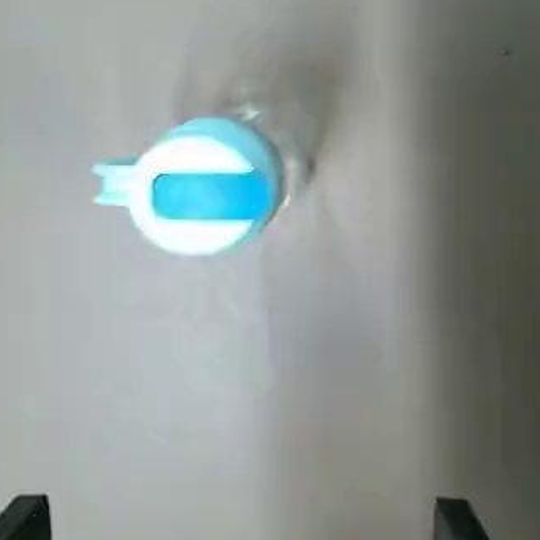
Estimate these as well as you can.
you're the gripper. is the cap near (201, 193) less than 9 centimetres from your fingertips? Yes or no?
no

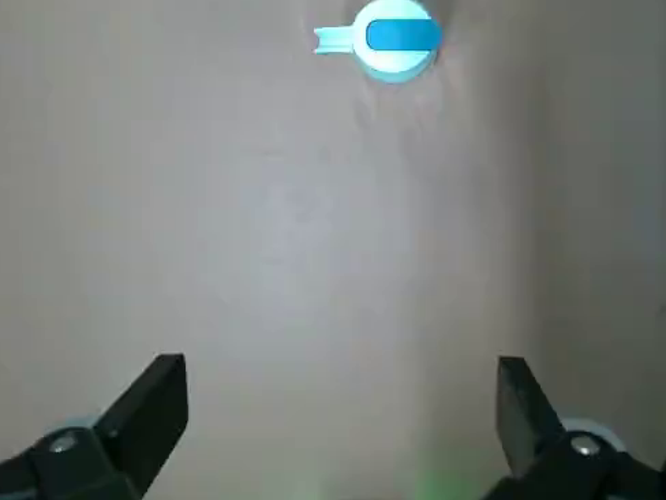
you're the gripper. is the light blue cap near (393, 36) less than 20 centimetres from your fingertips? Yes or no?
no

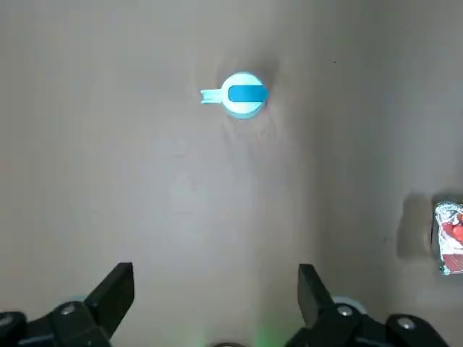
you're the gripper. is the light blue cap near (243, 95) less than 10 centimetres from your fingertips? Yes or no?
no

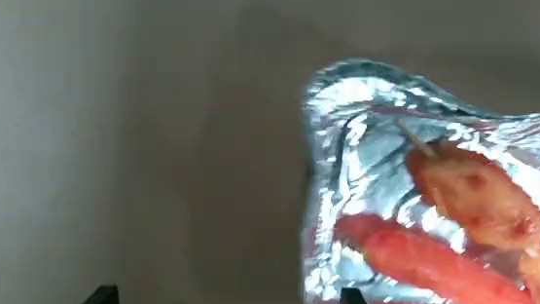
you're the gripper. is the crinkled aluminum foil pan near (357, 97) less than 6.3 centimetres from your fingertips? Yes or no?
no

